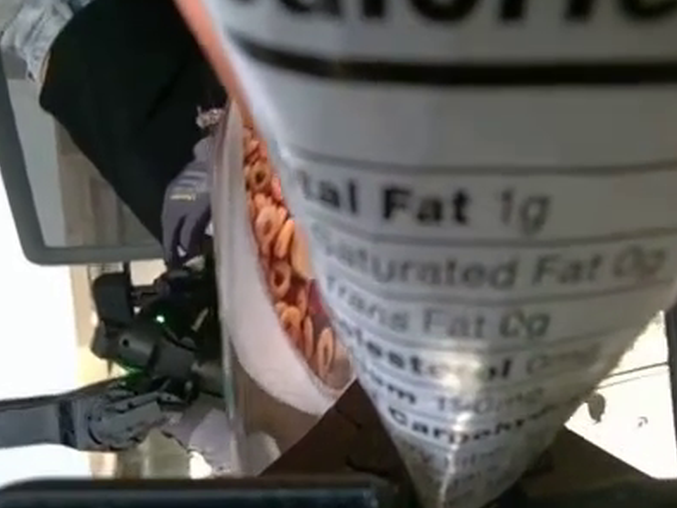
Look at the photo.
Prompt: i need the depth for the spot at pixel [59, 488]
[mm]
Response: 36

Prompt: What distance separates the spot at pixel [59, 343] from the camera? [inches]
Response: 107.2

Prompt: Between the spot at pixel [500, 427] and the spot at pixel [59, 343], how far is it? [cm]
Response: 301.3

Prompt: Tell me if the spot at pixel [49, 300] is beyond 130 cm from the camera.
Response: yep

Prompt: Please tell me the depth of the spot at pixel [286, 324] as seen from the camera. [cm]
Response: 13.4

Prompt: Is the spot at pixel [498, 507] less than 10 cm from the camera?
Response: yep

